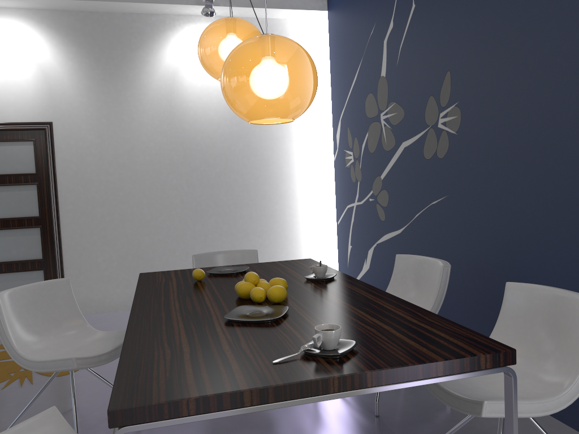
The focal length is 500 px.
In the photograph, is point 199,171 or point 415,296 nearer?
point 415,296

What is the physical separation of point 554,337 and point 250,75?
1.59 m

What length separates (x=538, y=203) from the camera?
2653 mm

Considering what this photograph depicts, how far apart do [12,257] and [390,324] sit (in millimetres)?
4712

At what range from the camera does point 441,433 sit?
2.54m

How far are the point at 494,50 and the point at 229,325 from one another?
2.24 meters

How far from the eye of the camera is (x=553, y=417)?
8.66 ft

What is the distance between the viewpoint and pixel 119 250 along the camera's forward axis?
17.8 ft

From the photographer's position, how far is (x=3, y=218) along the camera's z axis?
16.9 feet

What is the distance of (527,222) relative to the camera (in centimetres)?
274

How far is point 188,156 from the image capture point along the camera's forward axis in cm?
556

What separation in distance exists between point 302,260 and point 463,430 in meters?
1.38

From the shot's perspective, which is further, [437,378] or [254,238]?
[254,238]

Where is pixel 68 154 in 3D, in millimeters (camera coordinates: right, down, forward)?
(-2320, -655, 5255)

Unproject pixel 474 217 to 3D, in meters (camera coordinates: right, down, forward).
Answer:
(1.18, 0.00, 3.21)

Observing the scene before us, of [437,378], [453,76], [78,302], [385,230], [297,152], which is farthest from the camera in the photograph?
[297,152]

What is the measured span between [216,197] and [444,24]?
3142mm

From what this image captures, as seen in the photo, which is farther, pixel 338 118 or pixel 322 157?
pixel 322 157

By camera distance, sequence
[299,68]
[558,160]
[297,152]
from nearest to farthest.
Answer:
[299,68] < [558,160] < [297,152]

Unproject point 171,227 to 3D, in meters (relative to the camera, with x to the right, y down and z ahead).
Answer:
(-1.31, 0.12, 5.56)

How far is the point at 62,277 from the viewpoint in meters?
5.29

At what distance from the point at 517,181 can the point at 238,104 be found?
179 cm

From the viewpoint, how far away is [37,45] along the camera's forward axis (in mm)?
5128
